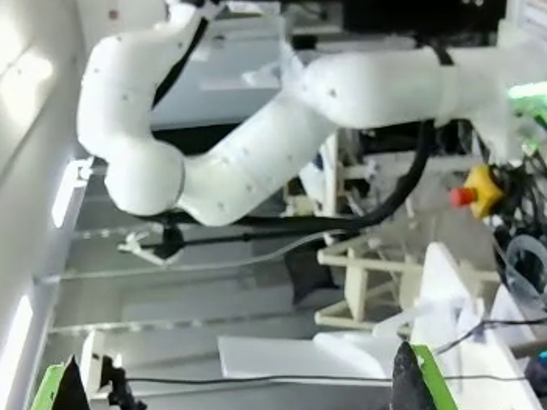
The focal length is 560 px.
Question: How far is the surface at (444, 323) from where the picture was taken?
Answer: Maybe 111 cm.

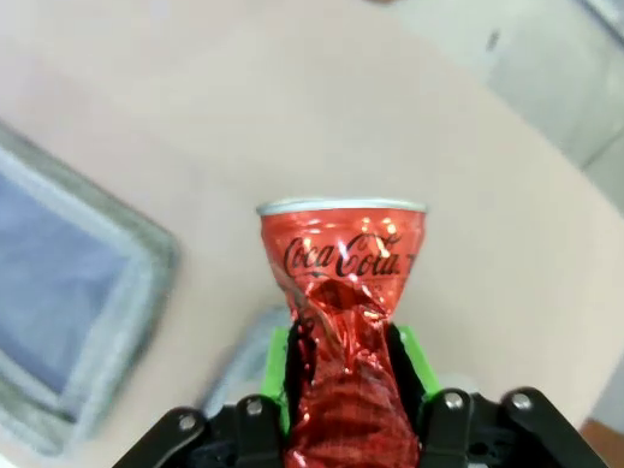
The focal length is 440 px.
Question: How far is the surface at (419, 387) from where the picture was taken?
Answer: Maybe 11 cm.

